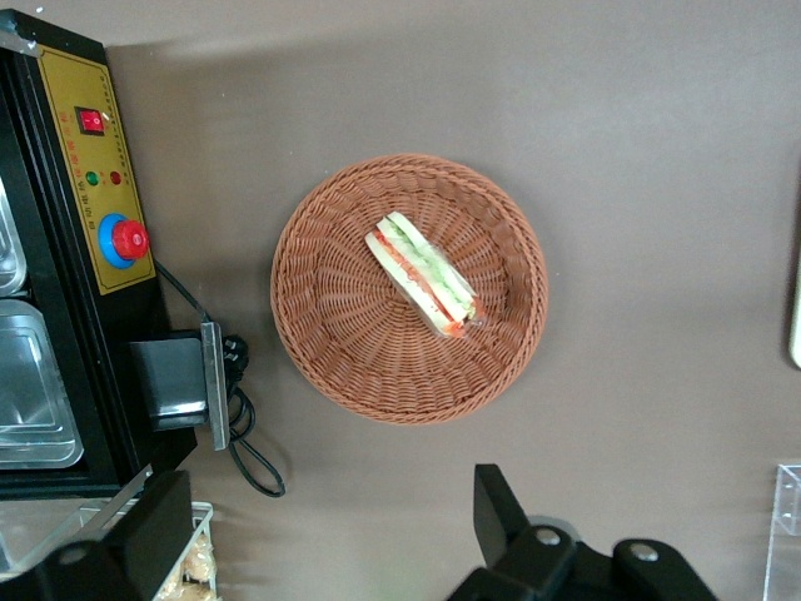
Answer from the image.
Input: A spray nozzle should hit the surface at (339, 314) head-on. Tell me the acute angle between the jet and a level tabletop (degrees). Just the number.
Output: 88
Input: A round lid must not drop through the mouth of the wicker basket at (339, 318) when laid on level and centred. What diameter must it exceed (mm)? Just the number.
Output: 273
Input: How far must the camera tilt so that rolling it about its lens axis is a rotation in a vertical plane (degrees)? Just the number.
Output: 74
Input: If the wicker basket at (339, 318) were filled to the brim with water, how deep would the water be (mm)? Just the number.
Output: 43
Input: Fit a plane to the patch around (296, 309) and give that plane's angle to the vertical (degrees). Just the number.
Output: 33
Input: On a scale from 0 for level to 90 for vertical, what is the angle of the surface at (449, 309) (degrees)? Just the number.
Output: 32
